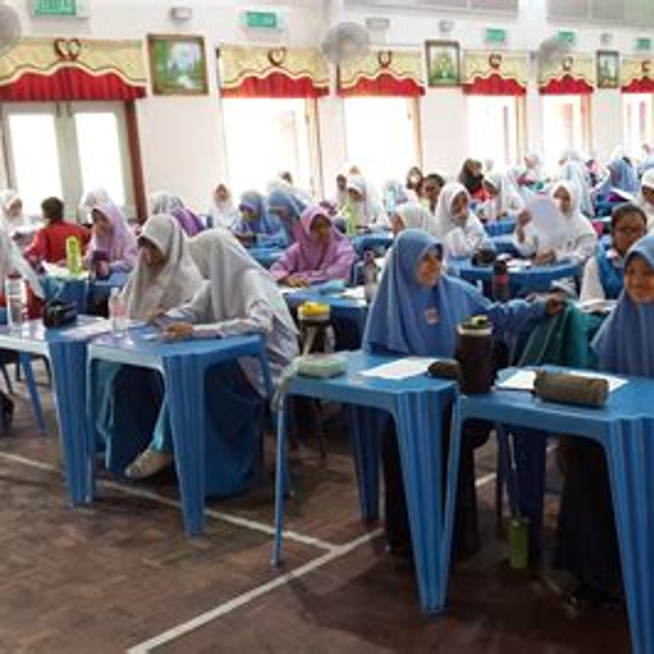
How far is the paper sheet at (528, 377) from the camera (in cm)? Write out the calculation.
Opposite edges: (497, 380), (627, 381)
Physical span ~ 36.6 cm
Span in the image = sqrt((627 - 497)**2 + (381 - 380)**2) = 130 px
Focal length ~ 1050 px
Distance = focal length * physical span / span in the image = 1050 * 36.6 / 130 = 295.6 cm
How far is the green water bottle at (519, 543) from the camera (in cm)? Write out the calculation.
Opposite edges: (517, 516), (518, 570)
Physical span ~ 17.6 cm
Span in the image = sqrt((518 - 517)**2 + (570 - 516)**2) = 54 px
Distance = focal length * physical span / span in the image = 1050 * 17.6 / 54 = 342.2 cm
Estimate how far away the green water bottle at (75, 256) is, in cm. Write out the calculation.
Opposite edges: (74, 236), (74, 276)
Physical span ~ 24.7 cm
Span in the image = 276 - 236 = 40 px
Distance = focal length * physical span / span in the image = 1050 * 24.7 / 40 = 648.4 cm
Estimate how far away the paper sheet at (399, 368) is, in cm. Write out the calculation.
Opposite edges: (363, 375), (438, 358)
Physical span ~ 24.2 cm
Span in the image = sqrt((438 - 363)**2 + (375 - 358)**2) = 77 px
Distance = focal length * physical span / span in the image = 1050 * 24.2 / 77 = 330.0 cm
